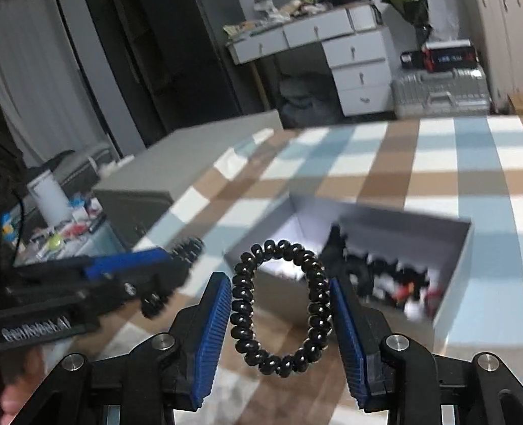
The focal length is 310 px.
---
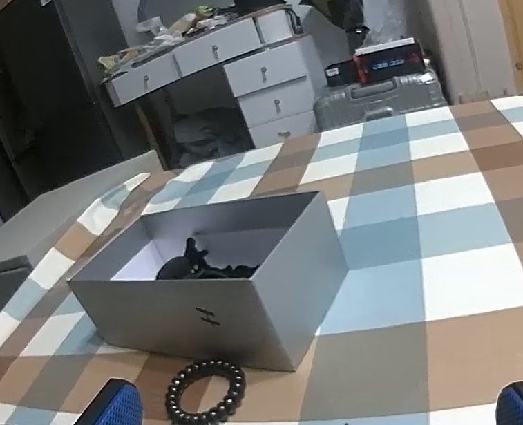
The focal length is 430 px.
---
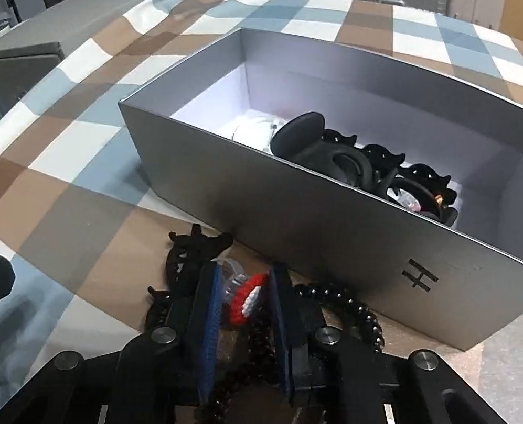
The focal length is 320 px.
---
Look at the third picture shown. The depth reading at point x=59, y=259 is 15.5 cm.
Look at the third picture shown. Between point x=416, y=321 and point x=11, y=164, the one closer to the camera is point x=416, y=321.
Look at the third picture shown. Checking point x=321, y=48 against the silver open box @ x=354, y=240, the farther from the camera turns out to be point x=321, y=48.
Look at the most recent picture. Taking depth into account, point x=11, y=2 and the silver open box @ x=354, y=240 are 338.2 cm apart.
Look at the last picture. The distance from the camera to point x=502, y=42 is 31.0 cm.
